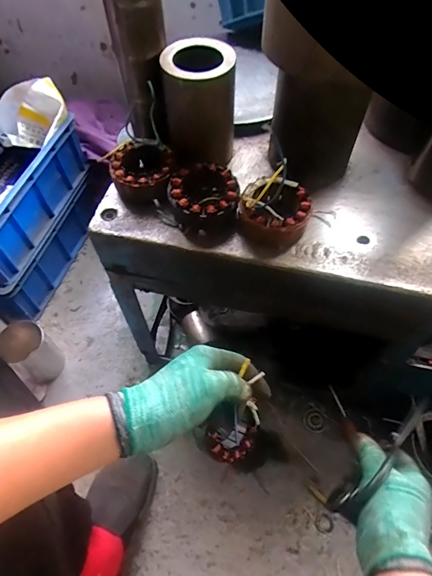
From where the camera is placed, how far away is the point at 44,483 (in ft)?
0.990

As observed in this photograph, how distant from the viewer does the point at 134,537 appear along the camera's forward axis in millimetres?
663

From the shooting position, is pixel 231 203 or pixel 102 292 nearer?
pixel 231 203

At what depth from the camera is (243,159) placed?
54.4 cm

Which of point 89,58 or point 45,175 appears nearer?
point 45,175

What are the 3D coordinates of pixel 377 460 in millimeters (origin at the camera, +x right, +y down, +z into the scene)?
(166, 177, 391)

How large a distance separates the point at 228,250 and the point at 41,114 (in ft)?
2.110

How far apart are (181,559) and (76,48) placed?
4.165 feet

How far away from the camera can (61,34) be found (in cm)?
105.7

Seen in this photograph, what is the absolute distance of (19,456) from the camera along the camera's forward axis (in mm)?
289

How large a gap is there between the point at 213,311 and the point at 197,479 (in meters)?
0.324

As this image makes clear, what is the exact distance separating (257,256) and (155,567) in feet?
1.882

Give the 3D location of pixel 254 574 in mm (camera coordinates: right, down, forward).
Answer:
(66, 490, 648)

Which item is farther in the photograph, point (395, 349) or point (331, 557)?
point (331, 557)

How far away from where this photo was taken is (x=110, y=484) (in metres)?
0.692

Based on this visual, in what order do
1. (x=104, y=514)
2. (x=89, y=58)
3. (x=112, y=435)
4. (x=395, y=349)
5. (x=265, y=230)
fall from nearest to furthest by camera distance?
(x=112, y=435) → (x=265, y=230) → (x=395, y=349) → (x=104, y=514) → (x=89, y=58)

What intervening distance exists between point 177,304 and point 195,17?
70.0cm

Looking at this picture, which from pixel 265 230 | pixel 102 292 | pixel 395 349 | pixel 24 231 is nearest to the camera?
pixel 265 230

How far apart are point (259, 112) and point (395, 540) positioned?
0.550 meters

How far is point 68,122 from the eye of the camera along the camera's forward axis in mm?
831

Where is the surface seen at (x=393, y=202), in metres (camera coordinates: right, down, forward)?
(0.233, -0.112, 0.498)

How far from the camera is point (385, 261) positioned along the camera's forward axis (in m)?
0.447

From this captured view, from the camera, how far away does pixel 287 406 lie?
0.778 metres
